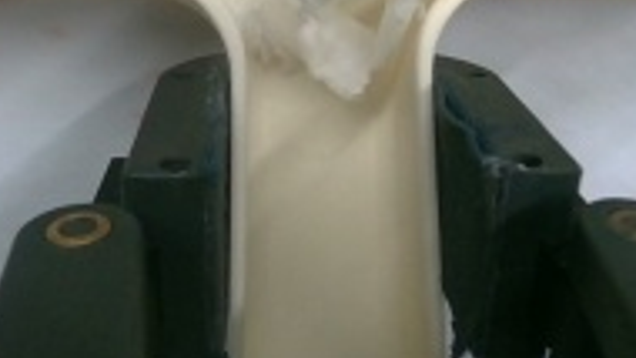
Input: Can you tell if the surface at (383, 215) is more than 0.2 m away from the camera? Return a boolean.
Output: False
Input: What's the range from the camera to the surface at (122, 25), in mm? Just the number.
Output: 107
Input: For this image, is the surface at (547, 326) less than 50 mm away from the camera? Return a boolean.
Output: False
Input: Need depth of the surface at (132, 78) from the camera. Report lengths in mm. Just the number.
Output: 107
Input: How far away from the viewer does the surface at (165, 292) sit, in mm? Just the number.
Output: 71
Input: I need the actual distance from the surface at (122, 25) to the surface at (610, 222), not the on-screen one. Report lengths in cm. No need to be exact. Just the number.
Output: 7
